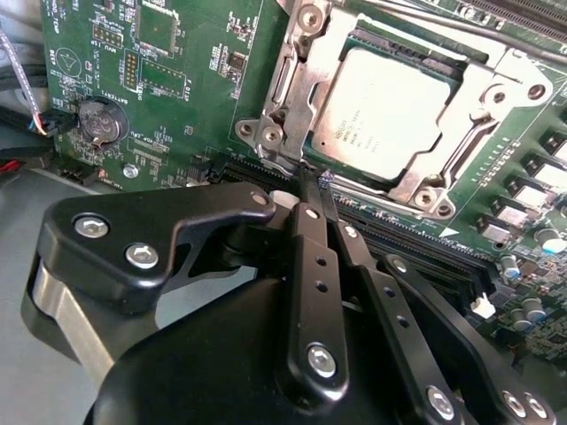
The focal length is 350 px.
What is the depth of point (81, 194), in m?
0.18
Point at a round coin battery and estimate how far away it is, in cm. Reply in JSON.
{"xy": [100, 119], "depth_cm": 16.0}
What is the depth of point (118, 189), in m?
0.19
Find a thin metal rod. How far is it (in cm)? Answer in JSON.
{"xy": [472, 29], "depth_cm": 11.2}
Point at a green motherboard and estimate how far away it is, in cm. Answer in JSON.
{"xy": [178, 72], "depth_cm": 14.5}
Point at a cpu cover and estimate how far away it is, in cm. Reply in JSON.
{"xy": [297, 88], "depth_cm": 13.2}
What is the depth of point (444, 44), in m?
0.12
